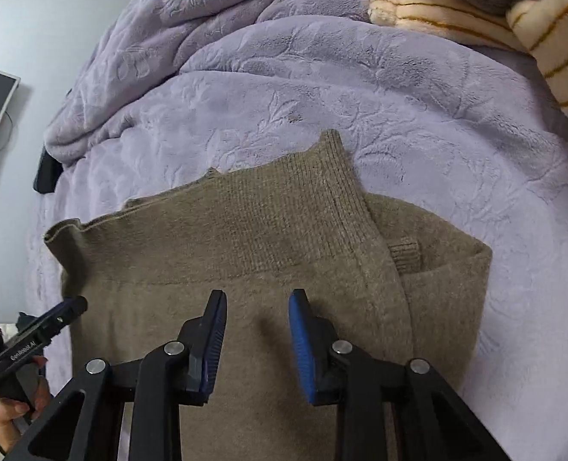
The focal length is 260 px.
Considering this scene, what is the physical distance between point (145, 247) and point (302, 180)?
0.152m

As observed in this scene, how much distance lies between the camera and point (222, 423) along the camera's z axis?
153mm

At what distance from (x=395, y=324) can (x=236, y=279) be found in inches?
4.10

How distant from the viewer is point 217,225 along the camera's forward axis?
181mm

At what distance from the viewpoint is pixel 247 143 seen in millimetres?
200

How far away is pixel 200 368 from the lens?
7.1 centimetres

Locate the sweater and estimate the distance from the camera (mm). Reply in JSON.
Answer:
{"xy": [263, 231], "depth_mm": 167}

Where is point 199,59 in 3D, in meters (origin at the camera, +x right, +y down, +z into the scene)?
(-0.095, -0.206, 0.256)

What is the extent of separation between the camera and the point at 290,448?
0.128 meters

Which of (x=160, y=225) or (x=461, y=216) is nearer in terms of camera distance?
(x=461, y=216)

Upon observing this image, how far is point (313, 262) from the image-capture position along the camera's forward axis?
0.152 meters

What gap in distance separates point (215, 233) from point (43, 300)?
24.21 inches

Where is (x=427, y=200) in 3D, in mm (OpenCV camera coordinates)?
(85, -18, 139)

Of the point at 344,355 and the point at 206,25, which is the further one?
the point at 206,25

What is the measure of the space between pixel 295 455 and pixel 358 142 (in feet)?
0.690

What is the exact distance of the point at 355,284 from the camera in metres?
0.137

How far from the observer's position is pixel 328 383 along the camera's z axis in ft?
0.232

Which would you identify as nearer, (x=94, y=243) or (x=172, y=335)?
(x=172, y=335)
